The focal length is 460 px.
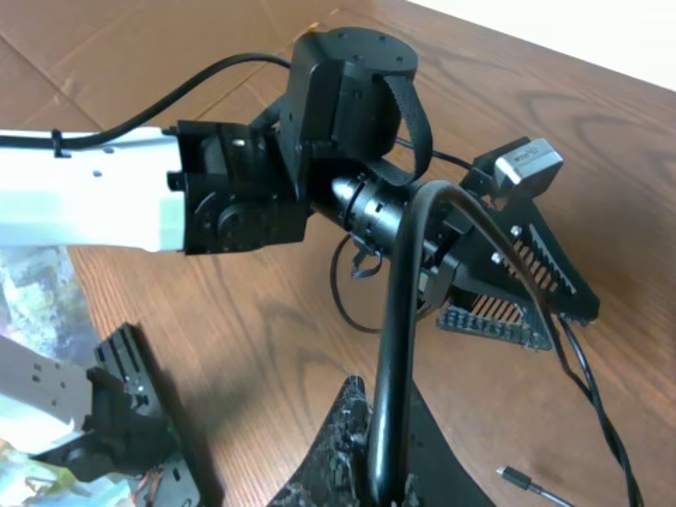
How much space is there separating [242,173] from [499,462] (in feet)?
1.147

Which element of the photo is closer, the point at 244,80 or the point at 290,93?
the point at 290,93

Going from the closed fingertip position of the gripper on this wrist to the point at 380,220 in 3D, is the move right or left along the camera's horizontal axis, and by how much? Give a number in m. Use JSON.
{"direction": "right", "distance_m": 0.021}

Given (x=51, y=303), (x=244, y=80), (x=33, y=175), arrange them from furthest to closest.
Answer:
(x=51, y=303) → (x=244, y=80) → (x=33, y=175)

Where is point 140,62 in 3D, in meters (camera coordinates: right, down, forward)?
(-0.349, -0.338, 0.826)

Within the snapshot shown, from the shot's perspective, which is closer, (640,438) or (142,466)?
(640,438)

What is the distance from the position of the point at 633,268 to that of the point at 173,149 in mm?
451

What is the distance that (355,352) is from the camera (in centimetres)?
53.3

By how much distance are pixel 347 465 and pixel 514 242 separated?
0.217 m

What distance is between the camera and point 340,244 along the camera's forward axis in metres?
0.624

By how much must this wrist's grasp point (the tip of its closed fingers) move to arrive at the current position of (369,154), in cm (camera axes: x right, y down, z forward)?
(1.3, -9.4, 17.8)

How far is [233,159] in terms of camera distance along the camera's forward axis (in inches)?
10.81

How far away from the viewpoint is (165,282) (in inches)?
28.46

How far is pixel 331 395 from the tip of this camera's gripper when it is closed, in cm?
44.2

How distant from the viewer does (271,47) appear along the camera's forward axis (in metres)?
0.942

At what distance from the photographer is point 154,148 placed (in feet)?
0.864

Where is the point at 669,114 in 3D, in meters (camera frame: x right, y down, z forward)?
(0.408, -0.171, 0.530)

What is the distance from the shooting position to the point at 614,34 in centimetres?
55.3

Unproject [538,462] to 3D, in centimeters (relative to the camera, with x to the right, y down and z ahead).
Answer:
(18.3, 19.0, 40.3)

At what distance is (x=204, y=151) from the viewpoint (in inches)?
10.86

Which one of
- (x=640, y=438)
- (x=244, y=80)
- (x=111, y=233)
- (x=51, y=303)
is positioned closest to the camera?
(x=111, y=233)

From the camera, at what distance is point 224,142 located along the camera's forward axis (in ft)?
0.924

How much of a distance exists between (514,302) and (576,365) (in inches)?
9.57

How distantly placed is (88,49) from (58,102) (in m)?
0.100

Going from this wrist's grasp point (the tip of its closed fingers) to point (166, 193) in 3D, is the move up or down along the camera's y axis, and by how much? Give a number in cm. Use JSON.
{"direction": "up", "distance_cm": 6.6}

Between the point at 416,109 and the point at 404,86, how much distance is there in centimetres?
1.4

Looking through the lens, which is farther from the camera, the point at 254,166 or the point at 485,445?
the point at 485,445
